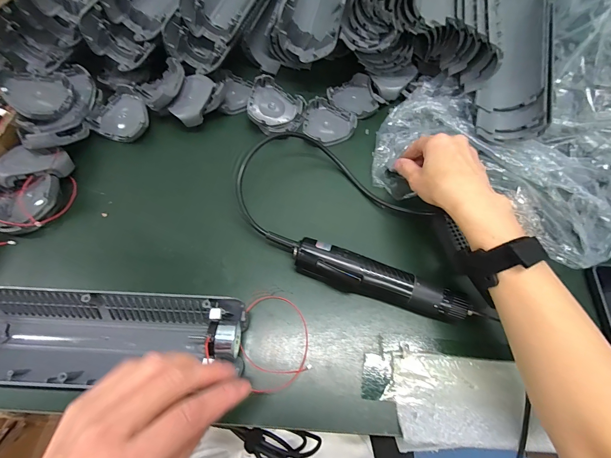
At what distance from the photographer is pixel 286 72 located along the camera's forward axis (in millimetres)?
528

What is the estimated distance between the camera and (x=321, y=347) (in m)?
0.343

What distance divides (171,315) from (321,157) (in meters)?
0.289

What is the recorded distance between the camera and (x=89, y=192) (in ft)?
1.361

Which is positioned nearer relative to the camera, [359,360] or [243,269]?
[359,360]

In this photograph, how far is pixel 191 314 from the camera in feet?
1.089

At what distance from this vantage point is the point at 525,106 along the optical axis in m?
0.419

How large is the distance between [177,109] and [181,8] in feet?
0.442

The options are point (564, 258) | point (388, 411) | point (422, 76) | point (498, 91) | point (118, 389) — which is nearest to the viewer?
point (118, 389)

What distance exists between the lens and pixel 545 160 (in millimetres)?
423

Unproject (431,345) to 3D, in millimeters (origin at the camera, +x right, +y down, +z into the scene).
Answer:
(141, 131, 347)

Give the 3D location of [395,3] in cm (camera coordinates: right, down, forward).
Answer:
(11.4, -28.5, 39.4)

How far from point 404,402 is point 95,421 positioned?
271 millimetres

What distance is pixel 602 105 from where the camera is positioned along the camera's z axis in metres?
0.453

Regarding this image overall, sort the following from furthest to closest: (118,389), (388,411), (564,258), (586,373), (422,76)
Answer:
1. (422,76)
2. (564,258)
3. (388,411)
4. (586,373)
5. (118,389)

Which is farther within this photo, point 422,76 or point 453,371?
point 422,76

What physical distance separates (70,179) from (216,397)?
37.2 cm

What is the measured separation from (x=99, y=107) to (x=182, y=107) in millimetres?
132

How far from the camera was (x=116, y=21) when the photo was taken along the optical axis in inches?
17.52

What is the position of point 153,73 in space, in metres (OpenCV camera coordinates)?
(-0.247, -0.253, 0.506)

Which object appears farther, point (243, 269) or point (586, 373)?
point (243, 269)

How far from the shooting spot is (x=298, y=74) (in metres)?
0.527

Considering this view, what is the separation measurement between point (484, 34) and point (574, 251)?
0.296 m
